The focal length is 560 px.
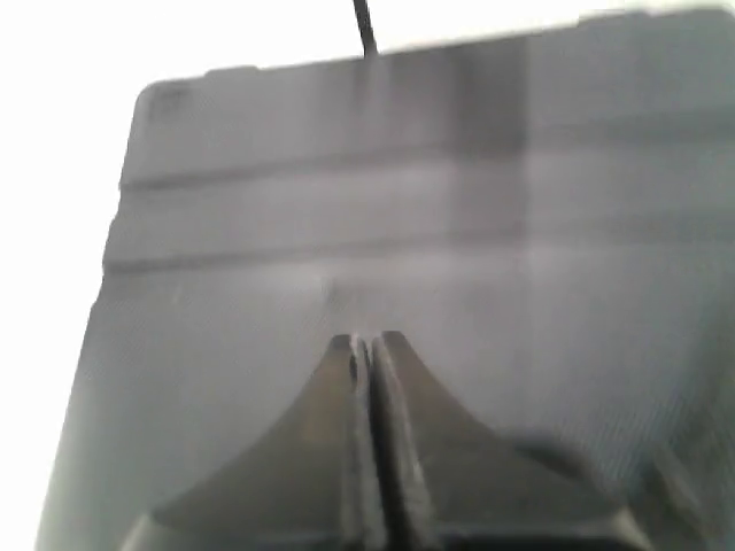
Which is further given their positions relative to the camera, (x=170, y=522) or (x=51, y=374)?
(x=51, y=374)

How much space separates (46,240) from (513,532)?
0.36 m

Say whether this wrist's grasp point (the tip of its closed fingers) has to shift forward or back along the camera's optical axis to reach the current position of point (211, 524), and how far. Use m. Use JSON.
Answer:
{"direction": "back", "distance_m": 0.067}

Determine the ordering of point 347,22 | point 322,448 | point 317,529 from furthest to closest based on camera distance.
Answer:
point 347,22 → point 322,448 → point 317,529

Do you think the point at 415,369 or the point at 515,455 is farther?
the point at 415,369

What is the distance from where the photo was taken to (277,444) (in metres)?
0.07

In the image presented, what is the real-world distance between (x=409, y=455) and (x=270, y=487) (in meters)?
0.02

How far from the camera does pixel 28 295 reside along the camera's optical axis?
12.90 inches

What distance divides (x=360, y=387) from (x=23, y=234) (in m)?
0.34

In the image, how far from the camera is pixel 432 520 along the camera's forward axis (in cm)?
5.3

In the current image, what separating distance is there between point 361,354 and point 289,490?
0.144ft

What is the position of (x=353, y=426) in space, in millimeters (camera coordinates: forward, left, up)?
(79, 2, -25)

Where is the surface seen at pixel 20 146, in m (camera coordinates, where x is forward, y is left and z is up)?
(0.399, 0.241, 0.072)

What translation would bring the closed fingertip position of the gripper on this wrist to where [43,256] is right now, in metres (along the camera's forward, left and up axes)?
(0.221, 0.194, 0.028)

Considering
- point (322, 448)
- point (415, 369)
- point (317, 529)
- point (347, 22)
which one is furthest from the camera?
point (347, 22)

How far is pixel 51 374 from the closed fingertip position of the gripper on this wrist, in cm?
24.5

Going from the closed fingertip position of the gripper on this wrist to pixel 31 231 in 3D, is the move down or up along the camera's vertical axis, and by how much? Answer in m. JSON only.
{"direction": "up", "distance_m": 0.043}

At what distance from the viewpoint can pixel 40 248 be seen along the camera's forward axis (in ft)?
1.13

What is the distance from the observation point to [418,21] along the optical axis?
38.6 cm

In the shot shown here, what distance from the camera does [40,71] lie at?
0.44 metres

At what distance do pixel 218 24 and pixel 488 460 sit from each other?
426mm

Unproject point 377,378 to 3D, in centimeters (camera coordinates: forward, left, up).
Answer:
(9.9, -0.2, -2.3)

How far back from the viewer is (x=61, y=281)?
0.33 metres

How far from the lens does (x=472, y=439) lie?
0.245 ft

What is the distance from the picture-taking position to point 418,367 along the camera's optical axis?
3.87 inches
